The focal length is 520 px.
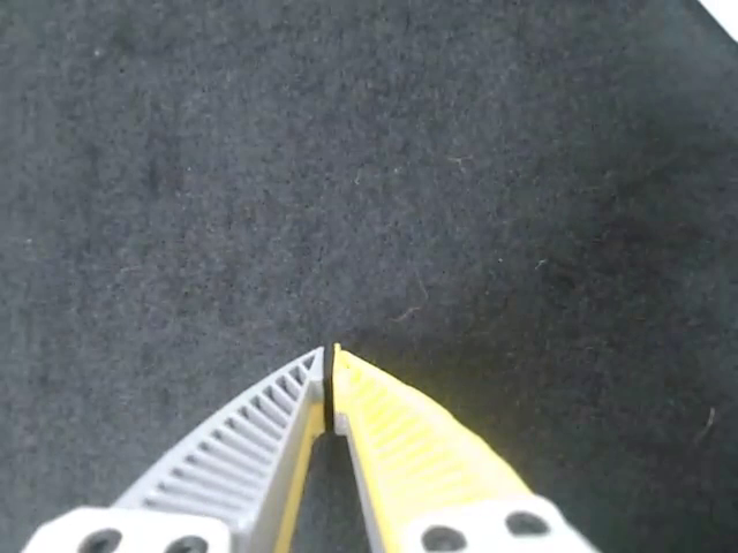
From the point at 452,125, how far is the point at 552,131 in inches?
1.03

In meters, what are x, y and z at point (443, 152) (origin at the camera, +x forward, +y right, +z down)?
(0.138, 0.023, -0.031)

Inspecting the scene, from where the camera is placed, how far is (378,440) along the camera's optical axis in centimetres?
9.4

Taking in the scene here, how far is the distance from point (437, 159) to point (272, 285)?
55mm

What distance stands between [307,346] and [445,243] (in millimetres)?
45

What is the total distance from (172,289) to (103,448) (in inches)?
1.74

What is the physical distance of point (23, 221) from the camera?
0.140m

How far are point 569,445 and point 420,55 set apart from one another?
0.108m

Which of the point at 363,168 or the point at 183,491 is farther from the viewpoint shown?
the point at 363,168

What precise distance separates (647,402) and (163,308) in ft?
0.412

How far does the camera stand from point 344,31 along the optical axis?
0.142m

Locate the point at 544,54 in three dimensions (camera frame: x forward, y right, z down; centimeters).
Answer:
(14.0, 5.0, -5.7)

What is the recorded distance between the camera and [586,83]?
0.139 meters

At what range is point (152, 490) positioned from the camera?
0.260 feet

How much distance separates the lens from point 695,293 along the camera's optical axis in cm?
13.4

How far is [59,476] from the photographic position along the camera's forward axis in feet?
0.443

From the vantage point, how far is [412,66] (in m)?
0.140

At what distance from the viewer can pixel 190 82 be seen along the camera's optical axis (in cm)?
14.2

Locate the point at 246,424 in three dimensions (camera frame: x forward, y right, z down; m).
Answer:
(0.093, -0.020, 0.027)

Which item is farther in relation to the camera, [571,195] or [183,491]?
[571,195]
